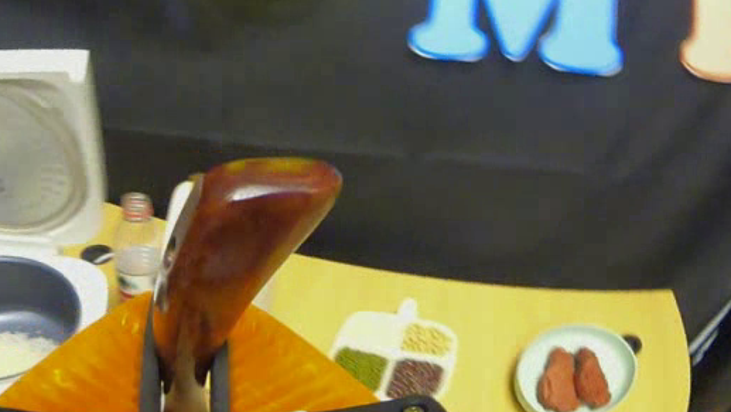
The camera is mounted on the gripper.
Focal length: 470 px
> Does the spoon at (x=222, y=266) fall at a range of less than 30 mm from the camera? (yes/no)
no
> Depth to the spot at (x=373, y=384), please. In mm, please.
511 mm
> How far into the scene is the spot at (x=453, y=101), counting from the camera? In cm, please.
67.7 cm
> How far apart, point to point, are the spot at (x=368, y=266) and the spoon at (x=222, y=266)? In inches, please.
29.3 in
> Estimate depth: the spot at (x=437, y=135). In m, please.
0.702 m
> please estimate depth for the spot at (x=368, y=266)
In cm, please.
81.4 cm
